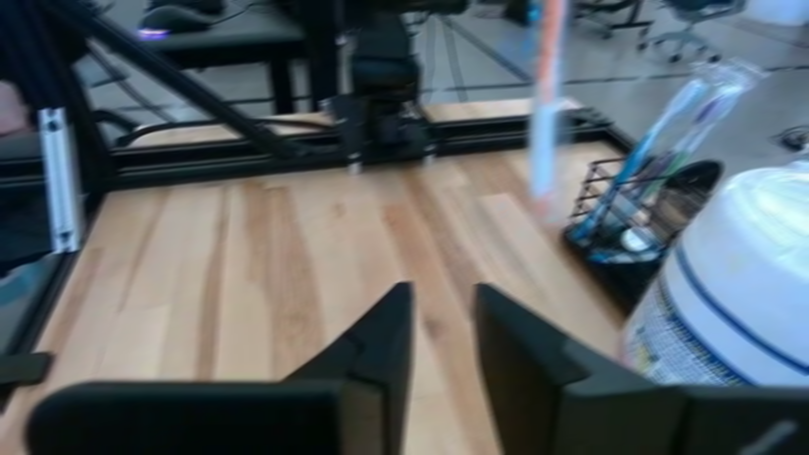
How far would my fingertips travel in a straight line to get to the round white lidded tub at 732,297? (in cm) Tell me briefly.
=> My estimate: 13.0 cm.
